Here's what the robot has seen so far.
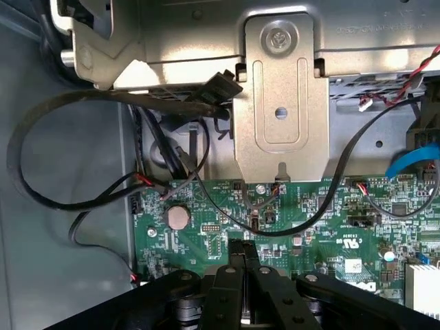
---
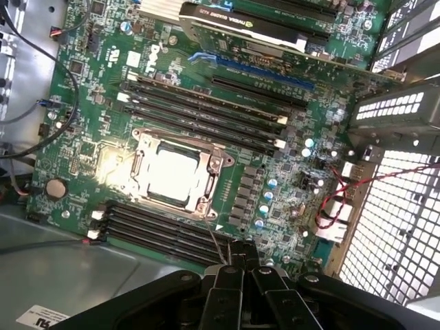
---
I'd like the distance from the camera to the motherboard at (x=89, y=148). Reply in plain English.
It's 26.8 centimetres away.
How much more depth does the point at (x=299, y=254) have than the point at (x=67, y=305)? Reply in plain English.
Around 7.6 centimetres, I think.
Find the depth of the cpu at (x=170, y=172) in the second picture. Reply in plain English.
That's 25.6 centimetres.
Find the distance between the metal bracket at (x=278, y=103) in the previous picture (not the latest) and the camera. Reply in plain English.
About 13.6 centimetres from the camera.
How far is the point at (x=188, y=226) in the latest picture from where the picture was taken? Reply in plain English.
It's about 26.5 centimetres away.
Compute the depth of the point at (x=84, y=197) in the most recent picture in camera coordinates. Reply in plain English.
The depth is 27.5 centimetres.
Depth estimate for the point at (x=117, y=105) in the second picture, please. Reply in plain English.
Close to 26.0 centimetres.
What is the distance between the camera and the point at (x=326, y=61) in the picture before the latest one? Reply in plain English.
Depth: 13.5 centimetres.
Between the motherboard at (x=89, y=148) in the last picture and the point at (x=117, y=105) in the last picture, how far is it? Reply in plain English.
I get 5.2 centimetres.
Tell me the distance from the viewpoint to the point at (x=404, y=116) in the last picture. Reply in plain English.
Somewhere near 16.3 centimetres.
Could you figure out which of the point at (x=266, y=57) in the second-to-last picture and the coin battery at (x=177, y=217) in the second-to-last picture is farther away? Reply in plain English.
The coin battery at (x=177, y=217) in the second-to-last picture is more distant.
